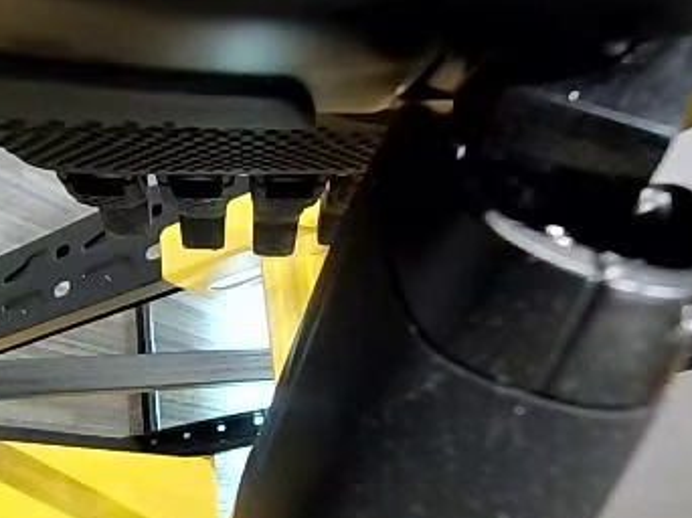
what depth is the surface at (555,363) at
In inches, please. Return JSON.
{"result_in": 2.4}
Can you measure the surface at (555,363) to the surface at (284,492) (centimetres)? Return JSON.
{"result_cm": 3.7}
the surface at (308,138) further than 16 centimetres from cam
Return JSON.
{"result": false}
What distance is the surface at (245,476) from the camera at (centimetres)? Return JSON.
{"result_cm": 8.7}
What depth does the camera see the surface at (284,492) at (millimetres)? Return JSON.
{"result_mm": 75}
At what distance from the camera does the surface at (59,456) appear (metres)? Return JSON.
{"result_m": 0.500}
